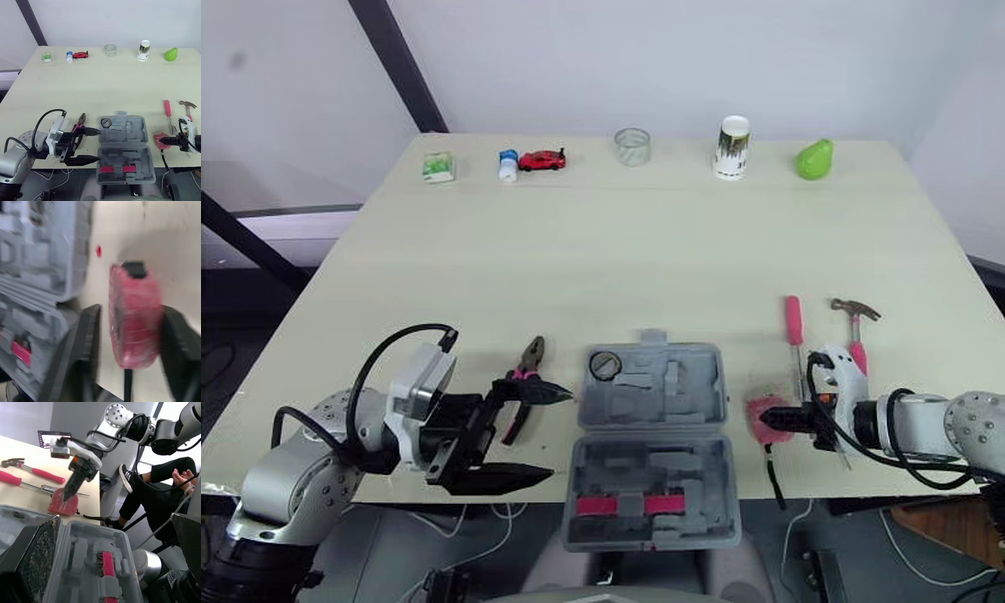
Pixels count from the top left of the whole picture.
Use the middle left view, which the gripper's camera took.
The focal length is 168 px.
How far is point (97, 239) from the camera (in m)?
0.134
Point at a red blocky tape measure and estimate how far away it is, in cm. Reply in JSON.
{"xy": [135, 316], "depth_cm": 7.4}
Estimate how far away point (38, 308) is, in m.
0.171
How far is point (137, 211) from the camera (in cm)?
11.3
